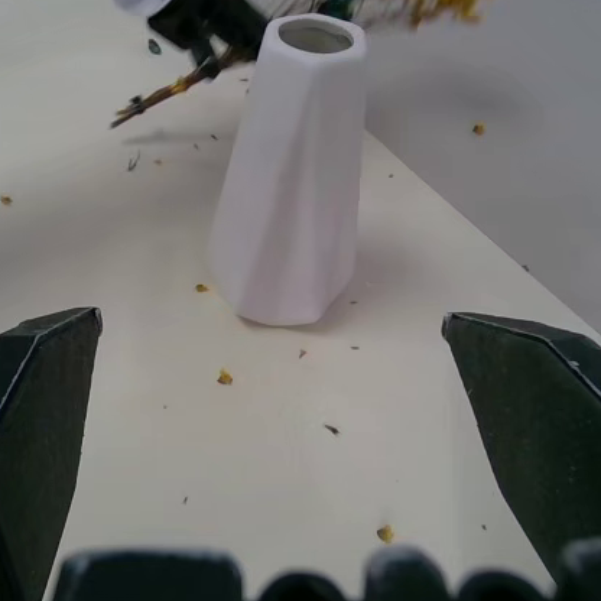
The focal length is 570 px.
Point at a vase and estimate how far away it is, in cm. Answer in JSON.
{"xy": [285, 223], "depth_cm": 25.9}
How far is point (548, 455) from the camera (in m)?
0.074
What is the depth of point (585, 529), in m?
0.068
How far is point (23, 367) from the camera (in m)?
0.071
